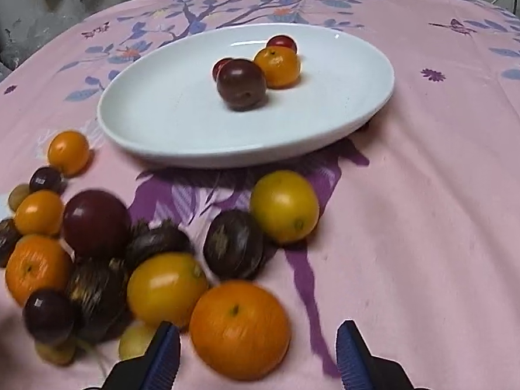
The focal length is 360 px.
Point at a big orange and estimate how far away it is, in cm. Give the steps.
Location: (241, 329)
Edge pixels: (195, 307), (287, 353)
Span in the image = √((287 − 195)² + (353 − 307)²) = 103 px
Real span ≈ 4.4 cm
Depth = focal length × real span / span in the image = 360 × 4.4 / 103 = 15.4 cm
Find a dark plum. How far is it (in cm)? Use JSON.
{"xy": [241, 83], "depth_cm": 26.6}
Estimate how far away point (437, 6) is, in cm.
46.5
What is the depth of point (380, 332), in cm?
16.0
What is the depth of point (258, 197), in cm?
18.9
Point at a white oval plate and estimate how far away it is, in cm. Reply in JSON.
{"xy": [162, 116], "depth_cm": 30.0}
